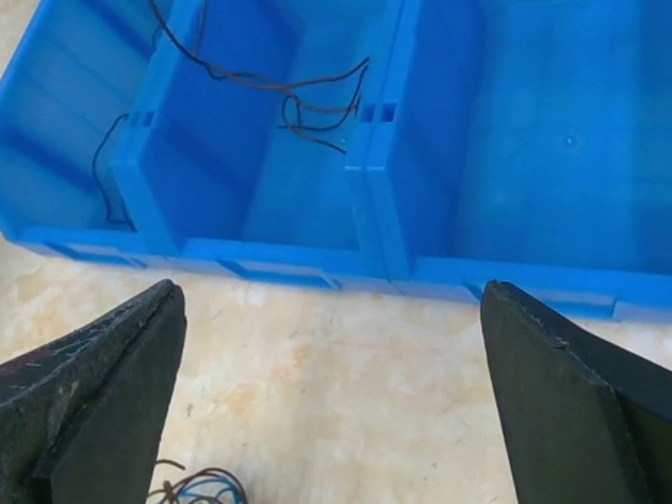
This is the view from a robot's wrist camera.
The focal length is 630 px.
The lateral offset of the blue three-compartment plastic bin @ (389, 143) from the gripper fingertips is 22mm right.
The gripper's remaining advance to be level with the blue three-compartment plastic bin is 132mm.
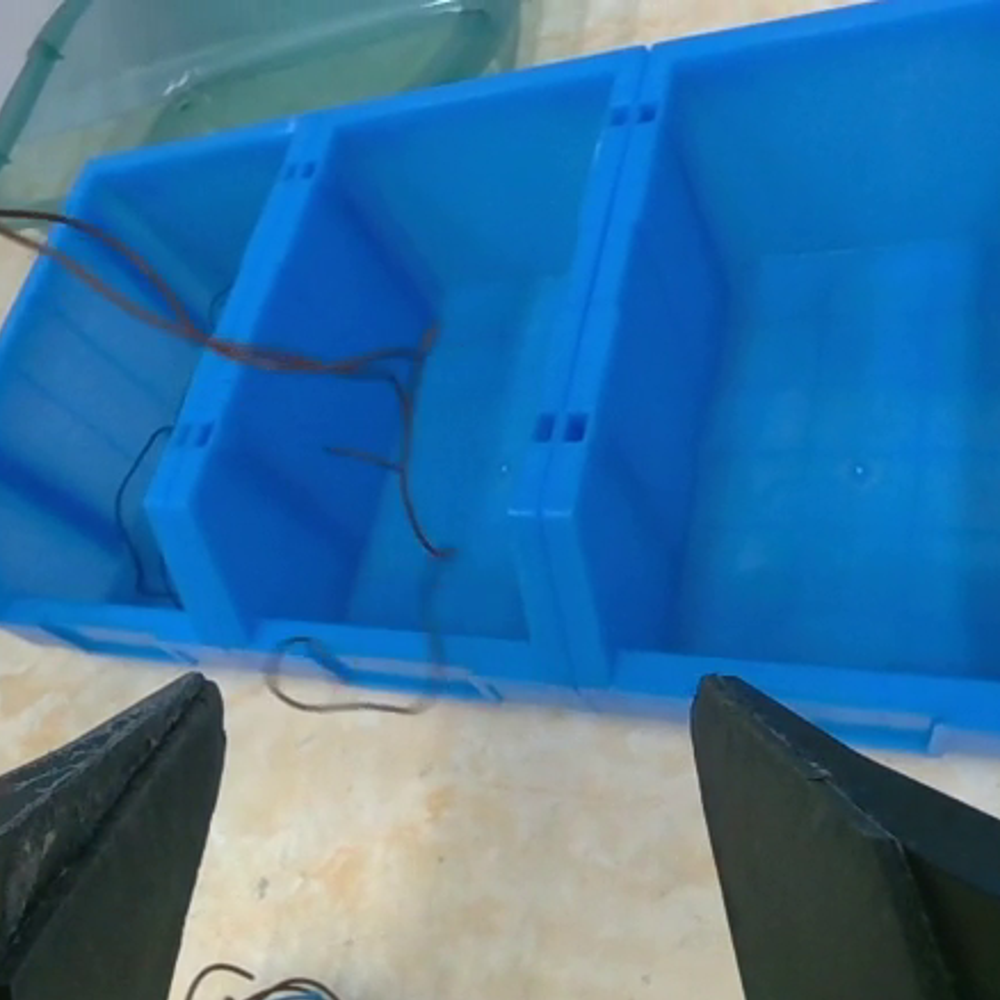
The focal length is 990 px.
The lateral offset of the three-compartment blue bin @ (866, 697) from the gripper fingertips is 116mm right.
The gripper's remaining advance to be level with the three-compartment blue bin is 75mm.
